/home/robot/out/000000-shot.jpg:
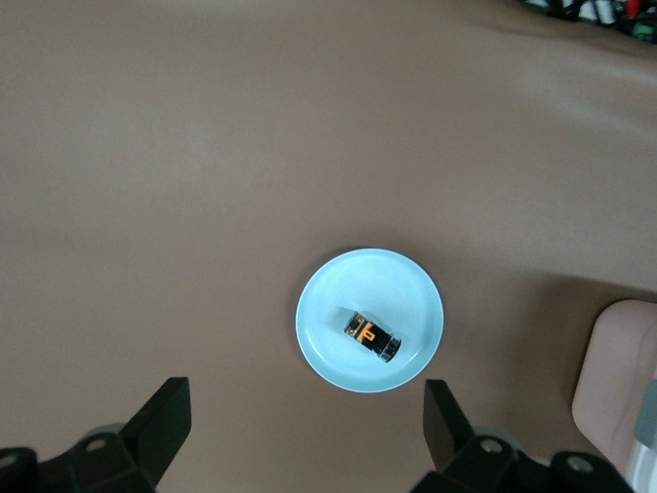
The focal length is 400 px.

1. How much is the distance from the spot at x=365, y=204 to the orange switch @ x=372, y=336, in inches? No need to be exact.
Approximately 6 inches.
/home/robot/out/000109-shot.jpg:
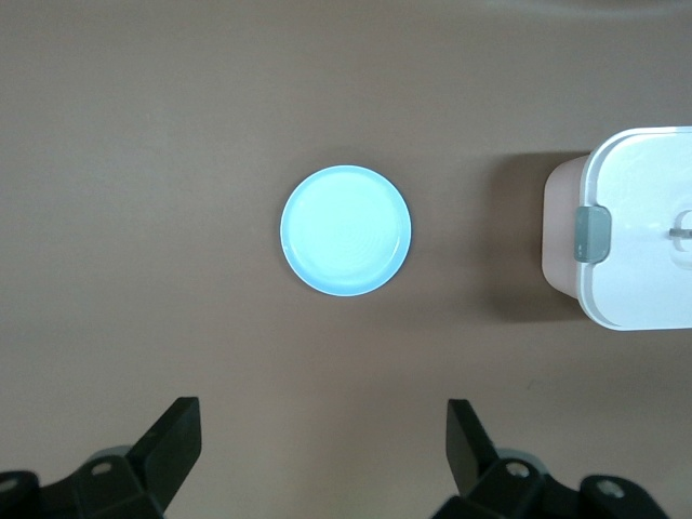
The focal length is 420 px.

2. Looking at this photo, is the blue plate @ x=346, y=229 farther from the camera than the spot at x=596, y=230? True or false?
True.
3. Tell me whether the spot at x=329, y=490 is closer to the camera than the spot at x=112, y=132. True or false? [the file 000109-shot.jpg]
False.
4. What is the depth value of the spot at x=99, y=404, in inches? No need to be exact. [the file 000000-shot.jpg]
It's 20 inches away.
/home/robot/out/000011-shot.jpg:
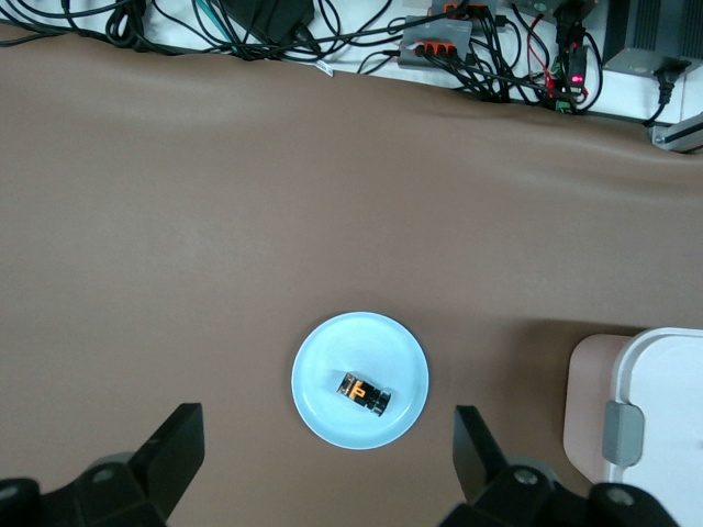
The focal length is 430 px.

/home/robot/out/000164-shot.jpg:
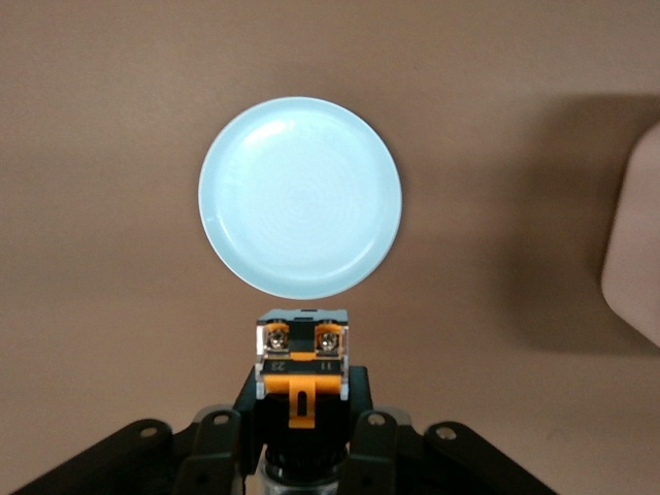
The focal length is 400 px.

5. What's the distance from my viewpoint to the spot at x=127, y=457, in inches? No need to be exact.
Roughly 4 inches from the viewpoint.
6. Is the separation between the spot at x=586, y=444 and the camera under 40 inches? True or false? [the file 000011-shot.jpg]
True.
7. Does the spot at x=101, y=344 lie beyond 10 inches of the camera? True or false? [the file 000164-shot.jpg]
True.
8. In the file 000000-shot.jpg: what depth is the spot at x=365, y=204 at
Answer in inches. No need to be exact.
Roughly 20 inches from the viewpoint.
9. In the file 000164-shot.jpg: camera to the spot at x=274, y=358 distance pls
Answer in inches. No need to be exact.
Around 5 inches.
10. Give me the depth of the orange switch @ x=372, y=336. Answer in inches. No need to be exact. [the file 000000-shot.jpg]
Approximately 19 inches.
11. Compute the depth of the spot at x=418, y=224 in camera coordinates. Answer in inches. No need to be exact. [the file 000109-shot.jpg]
24 inches from the camera.
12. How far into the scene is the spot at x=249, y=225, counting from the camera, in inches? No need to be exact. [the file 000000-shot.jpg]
The camera is 20 inches from the spot at x=249, y=225.
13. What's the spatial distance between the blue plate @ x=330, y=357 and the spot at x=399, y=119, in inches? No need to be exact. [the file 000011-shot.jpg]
Estimated: 14 inches.
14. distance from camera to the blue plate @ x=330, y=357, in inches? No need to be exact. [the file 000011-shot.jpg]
Somewhere near 23 inches.
